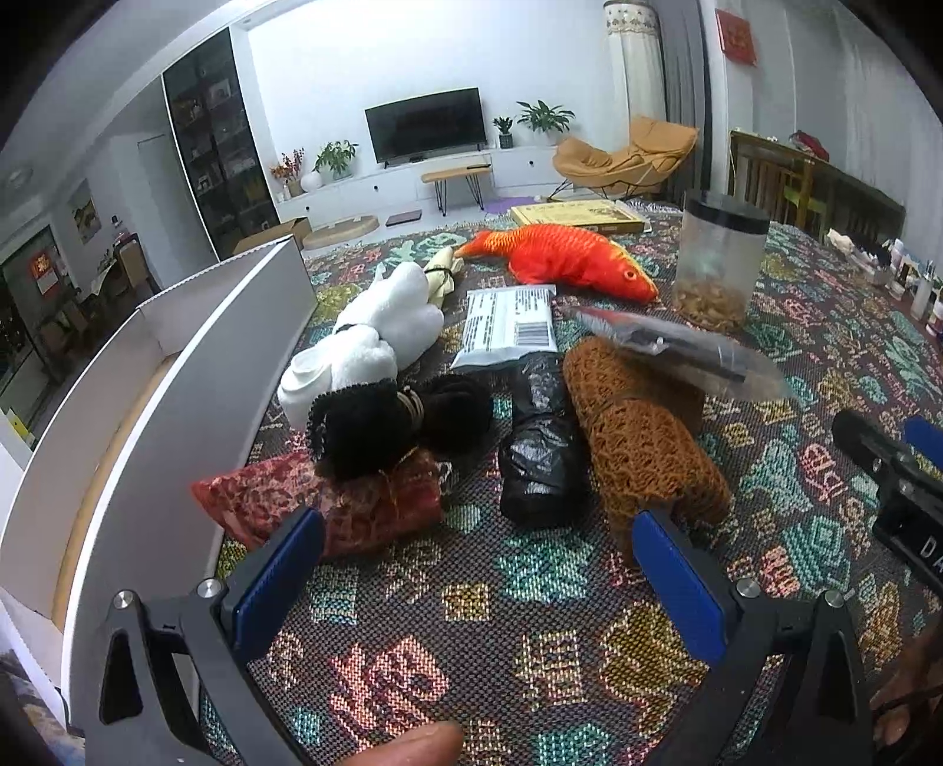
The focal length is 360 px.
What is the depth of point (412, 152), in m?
2.30
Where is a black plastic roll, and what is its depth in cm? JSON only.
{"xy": [545, 456], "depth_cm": 18.0}
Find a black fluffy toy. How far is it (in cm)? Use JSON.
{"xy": [361, 429], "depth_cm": 16.3}
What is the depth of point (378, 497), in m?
0.18
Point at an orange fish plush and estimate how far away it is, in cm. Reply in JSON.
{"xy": [574, 256], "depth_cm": 33.3}
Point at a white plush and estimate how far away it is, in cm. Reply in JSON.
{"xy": [394, 323], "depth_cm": 26.6}
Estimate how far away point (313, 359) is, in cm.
22.9
